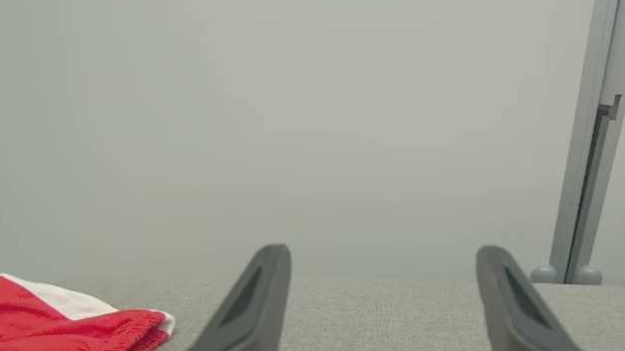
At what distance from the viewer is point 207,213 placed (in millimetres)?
760

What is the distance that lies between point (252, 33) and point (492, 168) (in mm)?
368

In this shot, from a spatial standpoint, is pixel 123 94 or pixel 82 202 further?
pixel 82 202

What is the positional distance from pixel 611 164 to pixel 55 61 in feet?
2.562

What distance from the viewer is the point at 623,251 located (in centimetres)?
65.8

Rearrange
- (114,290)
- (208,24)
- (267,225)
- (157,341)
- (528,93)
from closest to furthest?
1. (157,341)
2. (114,290)
3. (528,93)
4. (208,24)
5. (267,225)

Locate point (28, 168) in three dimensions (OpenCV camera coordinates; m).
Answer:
(-0.416, -0.008, 0.794)

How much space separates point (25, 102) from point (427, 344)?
2.241 feet

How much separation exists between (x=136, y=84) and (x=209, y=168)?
145 mm

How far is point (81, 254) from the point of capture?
0.825 m

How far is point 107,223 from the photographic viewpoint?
31.43 inches

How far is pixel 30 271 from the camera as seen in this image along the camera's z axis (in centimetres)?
85.1

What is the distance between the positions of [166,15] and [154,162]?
203 mm

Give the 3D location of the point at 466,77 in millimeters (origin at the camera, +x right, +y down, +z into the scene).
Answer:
(203, -129, 631)

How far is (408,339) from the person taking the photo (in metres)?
0.339

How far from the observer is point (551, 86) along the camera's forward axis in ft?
2.006

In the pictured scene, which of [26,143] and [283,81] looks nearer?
[283,81]

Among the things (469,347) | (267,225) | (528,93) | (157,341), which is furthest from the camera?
(267,225)

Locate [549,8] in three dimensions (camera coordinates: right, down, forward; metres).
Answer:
(0.295, -0.211, 0.588)

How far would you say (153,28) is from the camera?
0.695m

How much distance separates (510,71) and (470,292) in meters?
0.339

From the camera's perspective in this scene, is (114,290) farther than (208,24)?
No

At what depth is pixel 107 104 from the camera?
73.9cm
